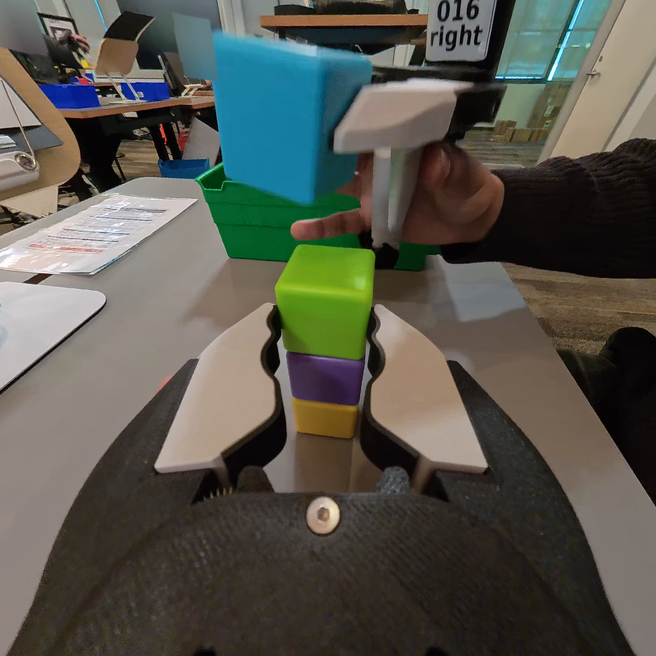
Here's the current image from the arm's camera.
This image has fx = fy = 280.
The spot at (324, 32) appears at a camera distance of 126 centimeters.
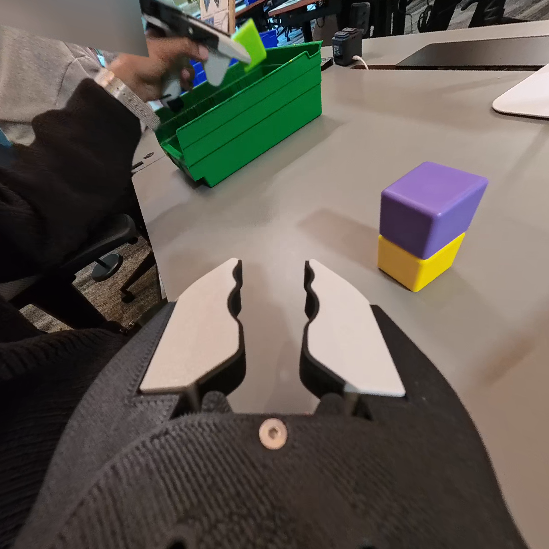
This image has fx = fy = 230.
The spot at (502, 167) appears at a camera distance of 24 centimeters.
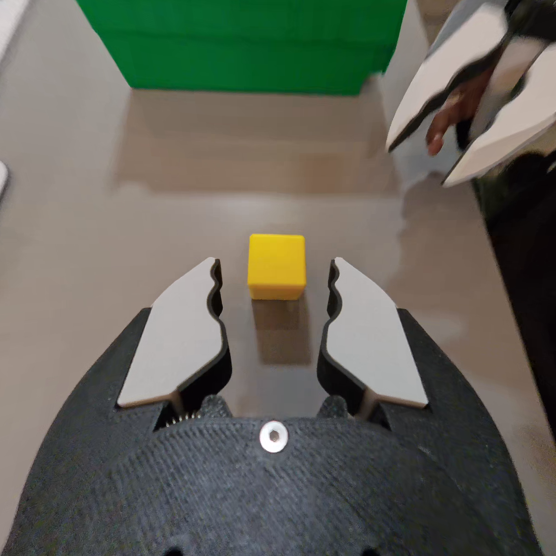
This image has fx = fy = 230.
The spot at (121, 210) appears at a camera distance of 22 centimeters.
